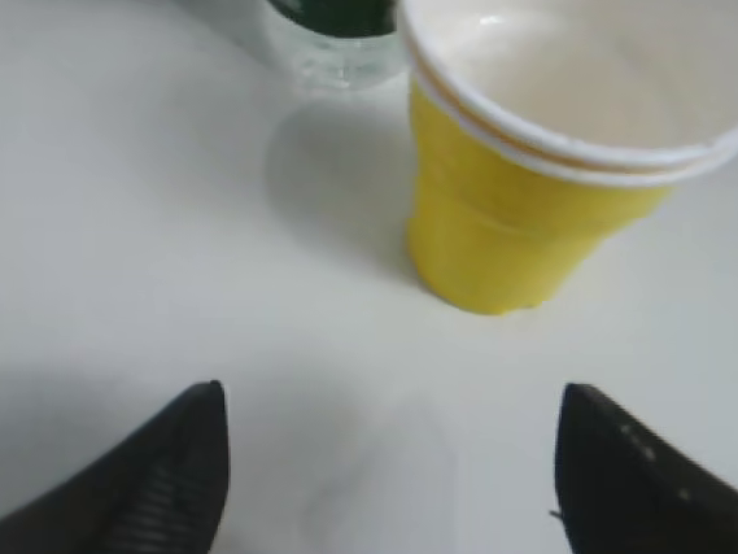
less depth (pixel (3, 270) vs pixel (702, 24)): pixel (702, 24)
more distant: pixel (667, 143) or pixel (381, 64): pixel (381, 64)
pixel (121, 315) distance from pixel (672, 517) (cm): 14
pixel (121, 315) depth value (cm): 17
camera-to-pixel (314, 84) distance (cm): 21
sensor-to-pixel (672, 517) distance (cm): 8
